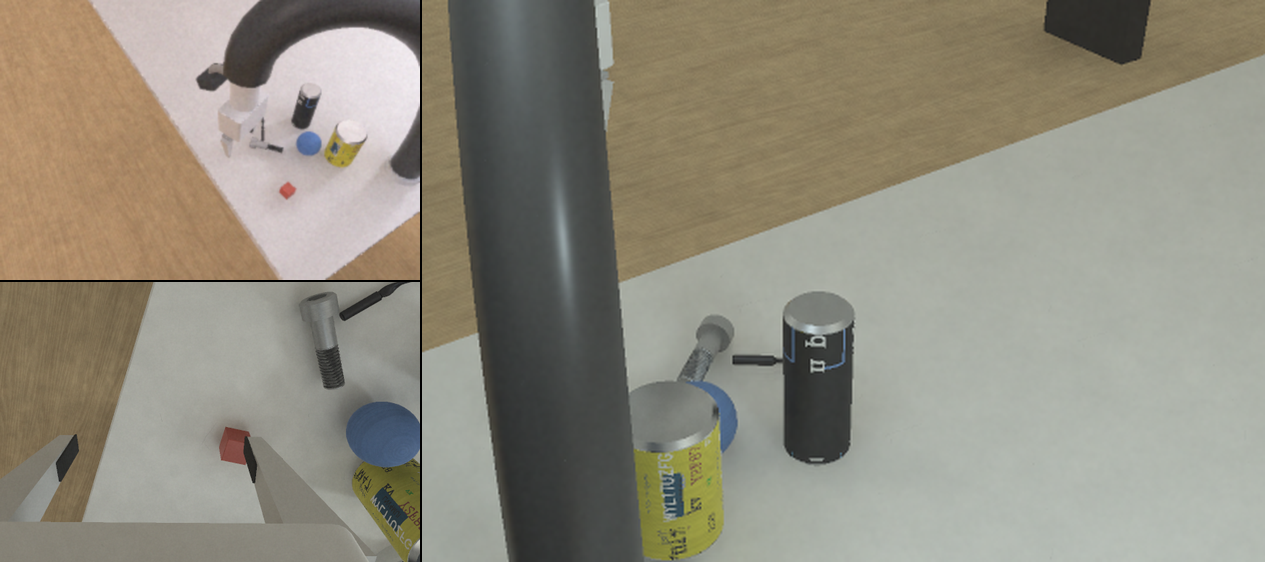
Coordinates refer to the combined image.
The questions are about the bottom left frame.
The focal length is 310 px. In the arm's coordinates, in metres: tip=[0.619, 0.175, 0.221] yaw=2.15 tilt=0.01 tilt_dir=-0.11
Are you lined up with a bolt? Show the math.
Bolt: pixel (324, 335)
Going straight down, the gripper lands at: (176, 343)
Gap right in the picture ~ 0.131 m
Gap up in the picture ~ 0.014 m
Picture right, in the arm's axes = (cos(yaw), sin(yaw)) = (cos(2.15), sin(2.15)) = (-0.547, 0.837)
Picture up, in the arm's axes = (-sin(yaw), cos(yaw)) = (-0.837, -0.547)
Move = gap right * picture right + gap up * picture up = 0.131 * (-0.547, 0.837) + 0.014 * (-0.837, -0.547) = (-0.083, 0.102) m
Target = tip + move = (0.619, 0.175) + (-0.083, 0.102) = (0.536, 0.277) m
Length of the move = sqrt((-0.083)**2 + 0.102**2) = 0.132 m
Lined up (within 0.02 m)? 0.132 >= 0.02, so no
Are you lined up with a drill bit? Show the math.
Drill bit: pixel (378, 295)
Going straight down, the gripper lands at: (176, 343)
Gap right in the picture ~ 0.178 m
Gap up in the picture ~ 0.047 m
Picture right, in the arm's axes = (cos(yaw), sin(yaw)) = (cos(2.15), sin(2.15)) = (-0.547, 0.837)
Picture up, in the arm's axes = (-sin(yaw), cos(yaw)) = (-0.837, -0.547)
Move = gap right * picture right + gap up * picture up = 0.178 * (-0.547, 0.837) + 0.047 * (-0.837, -0.547) = (-0.137, 0.123) m
Target = tip + move = (0.619, 0.175) + (-0.137, 0.123) = (0.482, 0.298) m
Length of the move = sqrt((-0.137)**2 + 0.123**2) = 0.184 m
Lined up (within 0.02 m)? 0.184 >= 0.02, so no
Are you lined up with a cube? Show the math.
Cube: pixel (232, 445)
Going straight down, the gripper lands at: (176, 343)
Gap right in the picture ~ 0.058 m
Gap up in the picture ~ -0.099 m
Picture right, in the arm's axes = (cos(yaw), sin(yaw)) = (cos(2.15), sin(2.15)) = (-0.547, 0.837)
Picture up, in the arm's axes = (-sin(yaw), cos(yaw)) = (-0.837, -0.547)
Move = gap right * picture right + gap up * picture up = 0.058 * (-0.547, 0.837) + (-0.099) * (-0.837, -0.547) = (0.051, 0.103) m
Target = tip + move = (0.619, 0.175) + (0.051, 0.103) = (0.670, 0.278) m
Length of the move = sqrt(0.051**2 + 0.103**2) = 0.115 m
Lined up (within 0.02 m)? 0.115 >= 0.02, so no
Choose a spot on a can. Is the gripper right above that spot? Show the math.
Can: pixel (393, 505)
Going straight down, the gripper lands at: (176, 343)
Gap right in the picture ~ 0.207 m
Gap up in the picture ~ -0.135 m
Picture right, in the arm's axes = (cos(yaw), sin(yaw)) = (cos(2.15), sin(2.15)) = (-0.547, 0.837)
Picture up, in the arm's axes = (-sin(yaw), cos(yaw)) = (-0.837, -0.547)
Move = gap right * picture right + gap up * picture up = 0.207 * (-0.547, 0.837) + (-0.135) * (-0.837, -0.547) = (0.000, 0.247) m
Target = tip + move = (0.619, 0.175) + (0.000, 0.247) = (0.619, 0.422) m
Length of the move = sqrt(0.000**2 + 0.247**2) = 0.247 m
Lined up (within 0.02 m)? 0.247 >= 0.02, so no
